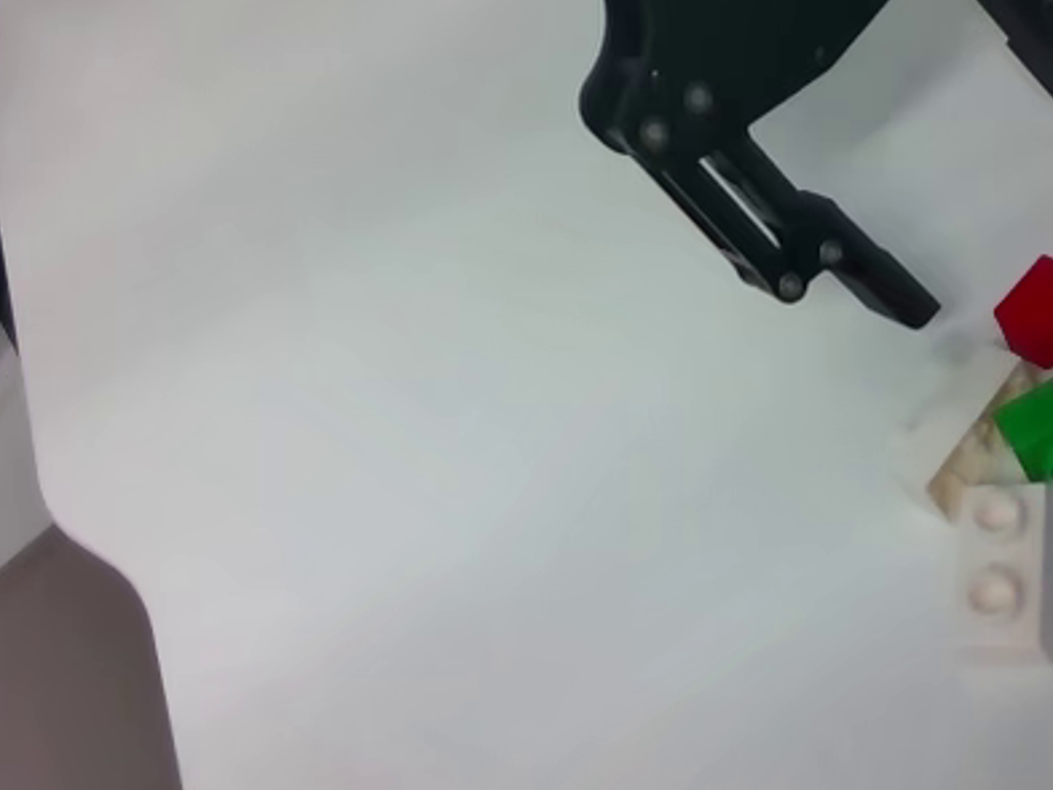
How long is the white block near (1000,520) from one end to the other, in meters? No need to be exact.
0.03 m
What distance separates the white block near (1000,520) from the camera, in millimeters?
301 mm
